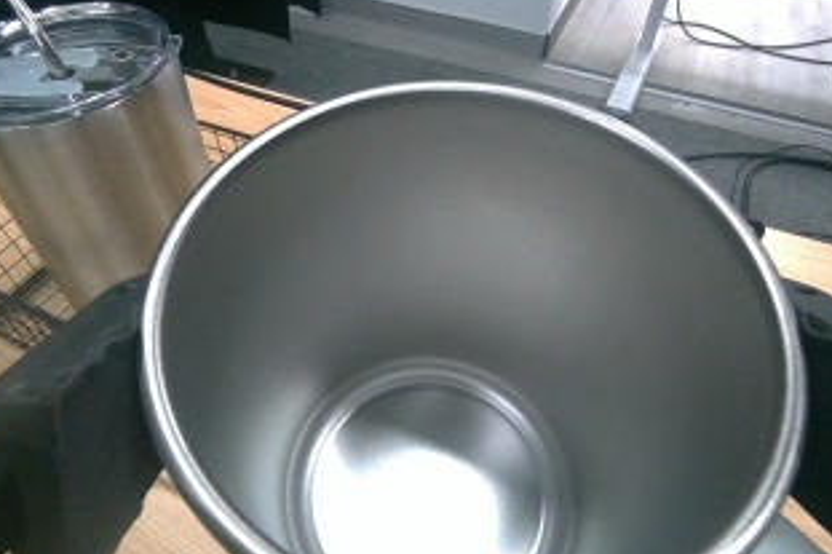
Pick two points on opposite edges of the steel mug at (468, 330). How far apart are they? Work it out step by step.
True span ≈ 7.9 cm
Edges: (143, 330), (795, 330)
Apparent span = 795 − 143 = 652 px
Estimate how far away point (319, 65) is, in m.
1.731
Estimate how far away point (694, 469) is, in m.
0.079
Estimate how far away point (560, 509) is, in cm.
10.2
